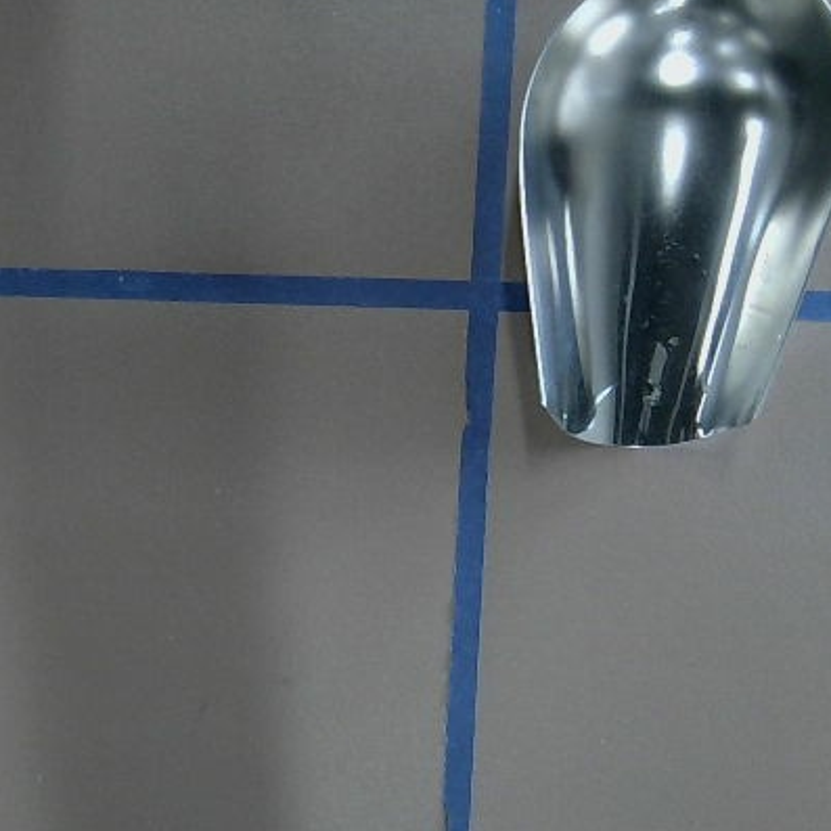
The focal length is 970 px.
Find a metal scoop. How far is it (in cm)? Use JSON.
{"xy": [689, 114], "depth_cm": 30.4}
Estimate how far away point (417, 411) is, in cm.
34.1
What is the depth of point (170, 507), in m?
0.349
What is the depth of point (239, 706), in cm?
35.4
